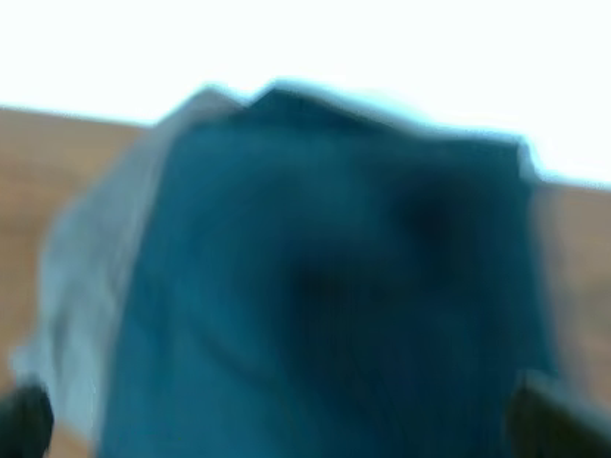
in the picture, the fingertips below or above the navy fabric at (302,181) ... below
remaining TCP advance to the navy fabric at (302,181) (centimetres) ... 27.2
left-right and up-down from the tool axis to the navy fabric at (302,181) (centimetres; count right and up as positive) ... (1.8, -5.1)
